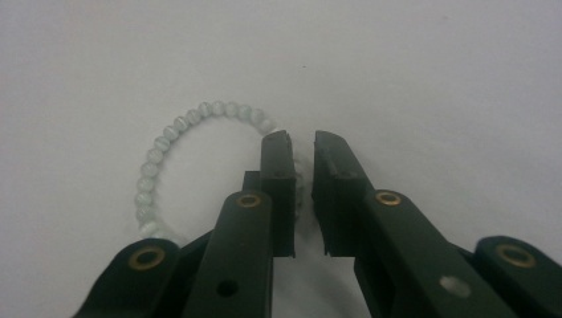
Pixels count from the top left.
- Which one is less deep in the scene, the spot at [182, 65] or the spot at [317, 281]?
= spot at [317, 281]
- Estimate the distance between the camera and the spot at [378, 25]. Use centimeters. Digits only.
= 15
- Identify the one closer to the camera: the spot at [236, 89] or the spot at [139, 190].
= spot at [139, 190]
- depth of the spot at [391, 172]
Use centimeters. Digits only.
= 12
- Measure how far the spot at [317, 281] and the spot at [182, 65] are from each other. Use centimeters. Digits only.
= 11
